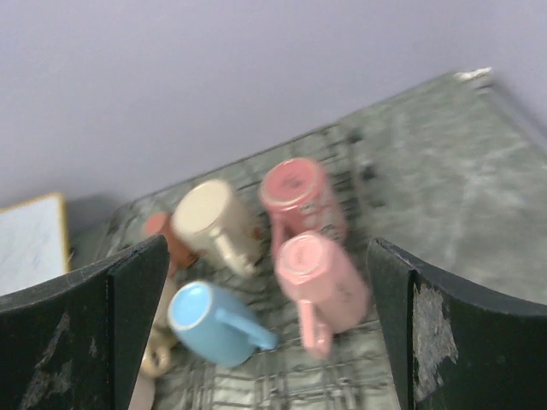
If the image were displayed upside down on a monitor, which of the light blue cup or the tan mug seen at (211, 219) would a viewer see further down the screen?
the tan mug
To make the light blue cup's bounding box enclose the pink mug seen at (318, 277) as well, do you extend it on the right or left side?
right
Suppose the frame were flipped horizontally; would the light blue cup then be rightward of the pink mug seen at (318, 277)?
yes
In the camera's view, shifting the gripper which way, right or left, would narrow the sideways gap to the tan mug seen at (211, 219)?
left
